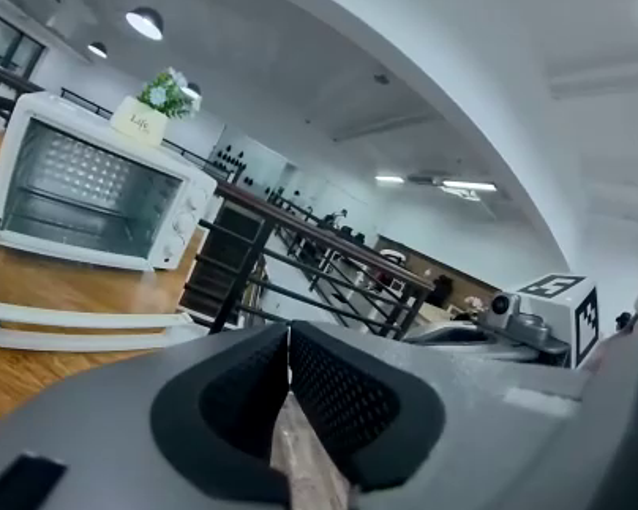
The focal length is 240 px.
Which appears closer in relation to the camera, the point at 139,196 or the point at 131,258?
the point at 131,258

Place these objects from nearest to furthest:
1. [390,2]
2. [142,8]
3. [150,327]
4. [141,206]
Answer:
1. [150,327]
2. [141,206]
3. [390,2]
4. [142,8]

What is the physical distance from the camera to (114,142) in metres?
0.296

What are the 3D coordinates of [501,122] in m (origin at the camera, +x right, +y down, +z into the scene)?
(1.588, -1.023, 1.585)

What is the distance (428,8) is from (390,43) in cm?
55.9

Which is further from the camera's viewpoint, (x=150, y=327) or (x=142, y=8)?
(x=142, y=8)

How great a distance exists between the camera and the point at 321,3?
0.907 metres

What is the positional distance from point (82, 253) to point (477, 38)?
2.623 m

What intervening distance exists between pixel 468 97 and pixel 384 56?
716 mm

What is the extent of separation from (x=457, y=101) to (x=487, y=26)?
93.3 centimetres

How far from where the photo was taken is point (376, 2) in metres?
0.941

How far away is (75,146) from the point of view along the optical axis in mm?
375

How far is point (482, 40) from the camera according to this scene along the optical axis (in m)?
1.279

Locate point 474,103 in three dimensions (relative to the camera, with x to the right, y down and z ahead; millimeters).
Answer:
(1211, -1061, 1414)

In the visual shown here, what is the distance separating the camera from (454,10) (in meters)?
1.116

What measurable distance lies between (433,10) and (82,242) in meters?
2.271

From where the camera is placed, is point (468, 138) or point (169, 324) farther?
point (468, 138)

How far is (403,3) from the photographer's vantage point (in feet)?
3.269

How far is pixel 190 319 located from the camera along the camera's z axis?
38.8 centimetres

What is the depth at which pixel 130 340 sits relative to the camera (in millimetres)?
306

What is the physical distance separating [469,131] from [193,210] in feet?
6.675

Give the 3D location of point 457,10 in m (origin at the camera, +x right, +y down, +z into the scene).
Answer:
(1.157, -1.776, 1.121)

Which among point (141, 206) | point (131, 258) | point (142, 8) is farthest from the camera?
point (142, 8)
